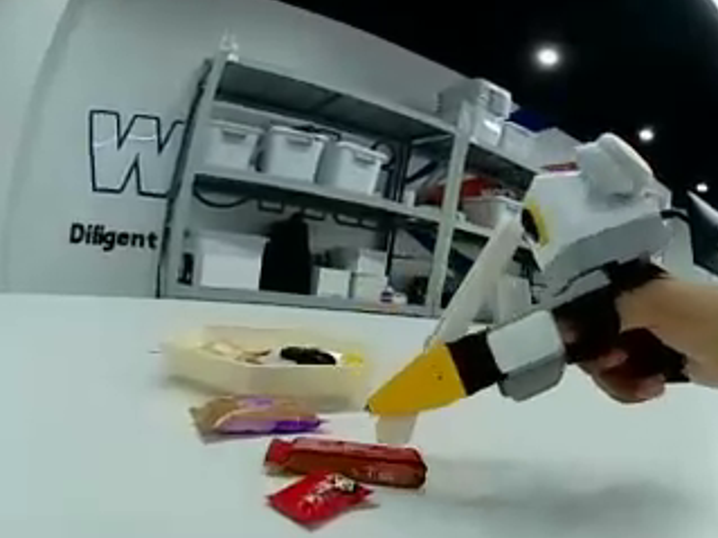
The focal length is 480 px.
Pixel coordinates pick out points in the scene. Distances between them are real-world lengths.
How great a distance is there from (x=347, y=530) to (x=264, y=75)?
8.060 ft

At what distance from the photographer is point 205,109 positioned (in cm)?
207.0

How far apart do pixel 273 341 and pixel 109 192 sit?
2.371 m

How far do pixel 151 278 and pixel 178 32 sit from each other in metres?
1.467

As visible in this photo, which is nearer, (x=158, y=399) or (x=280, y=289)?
(x=158, y=399)

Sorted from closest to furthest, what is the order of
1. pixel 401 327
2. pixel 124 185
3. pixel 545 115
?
pixel 401 327, pixel 124 185, pixel 545 115

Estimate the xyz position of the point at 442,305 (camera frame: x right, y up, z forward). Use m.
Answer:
(0.517, -0.223, 2.928)

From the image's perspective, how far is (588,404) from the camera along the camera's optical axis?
507 mm

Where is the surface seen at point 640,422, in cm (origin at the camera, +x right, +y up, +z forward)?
(30.7, -16.1, 43.6)

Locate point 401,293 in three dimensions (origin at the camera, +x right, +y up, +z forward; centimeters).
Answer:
(26.3, -15.2, 292.4)

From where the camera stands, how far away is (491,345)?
221 millimetres

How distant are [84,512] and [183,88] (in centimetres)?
284.5

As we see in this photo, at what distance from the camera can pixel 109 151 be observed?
7.805 feet

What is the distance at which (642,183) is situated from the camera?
233 millimetres

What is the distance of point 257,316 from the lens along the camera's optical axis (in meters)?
0.947

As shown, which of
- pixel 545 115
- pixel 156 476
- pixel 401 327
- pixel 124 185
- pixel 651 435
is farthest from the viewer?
pixel 545 115

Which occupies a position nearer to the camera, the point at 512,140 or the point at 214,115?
the point at 214,115

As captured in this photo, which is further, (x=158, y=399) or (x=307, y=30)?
(x=307, y=30)

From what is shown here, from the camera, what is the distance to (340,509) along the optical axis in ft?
0.663

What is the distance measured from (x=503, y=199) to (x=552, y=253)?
2.820 metres

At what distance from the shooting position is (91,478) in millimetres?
199

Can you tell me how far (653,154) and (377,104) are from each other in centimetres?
357.6

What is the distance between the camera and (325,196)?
2465 millimetres
